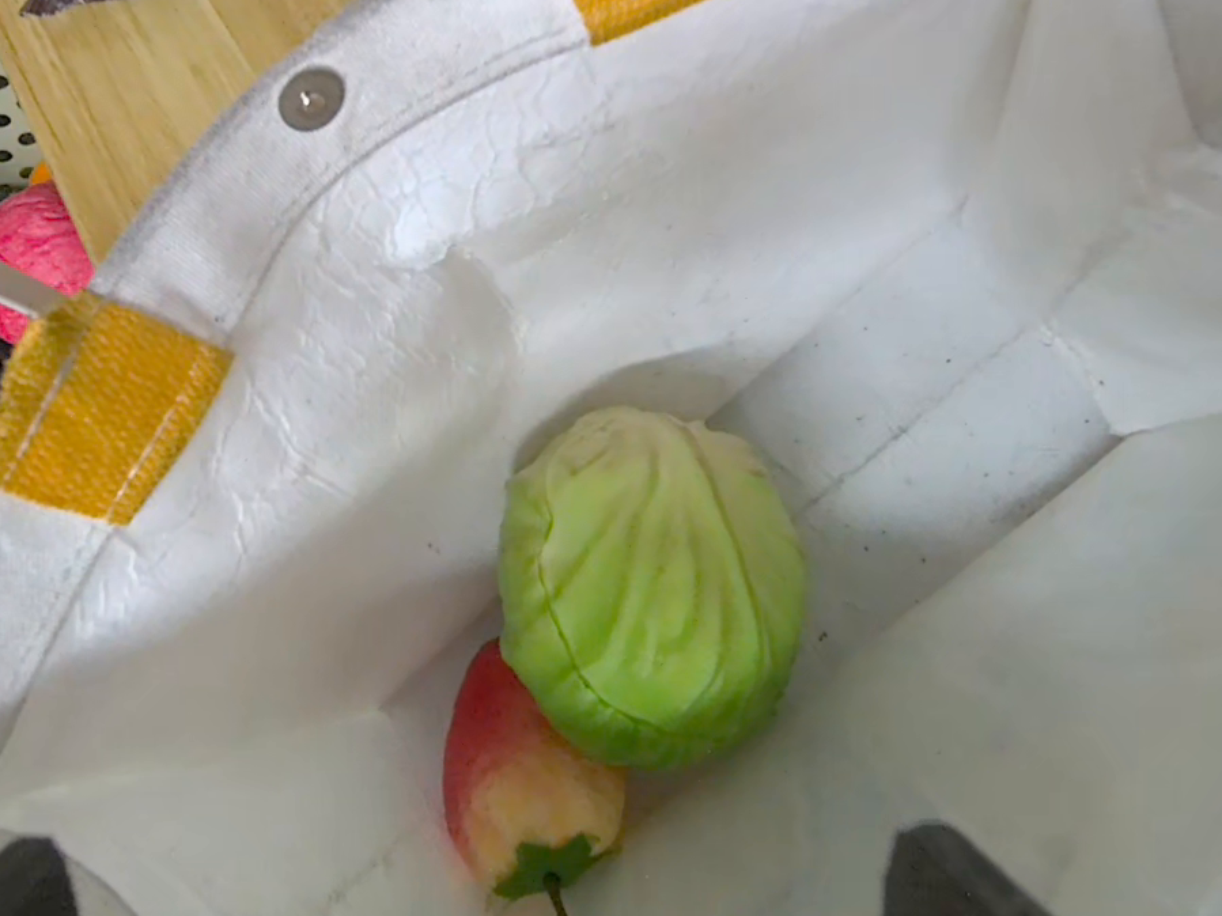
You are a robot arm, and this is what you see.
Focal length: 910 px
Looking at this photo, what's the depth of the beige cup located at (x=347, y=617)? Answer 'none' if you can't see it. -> none
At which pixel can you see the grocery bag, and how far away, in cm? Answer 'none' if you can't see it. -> (x=451, y=189), 20.3 centimeters
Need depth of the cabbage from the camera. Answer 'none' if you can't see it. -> 24.0 centimeters
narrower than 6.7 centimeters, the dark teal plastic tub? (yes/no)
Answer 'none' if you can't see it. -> none
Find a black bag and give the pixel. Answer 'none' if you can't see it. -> none
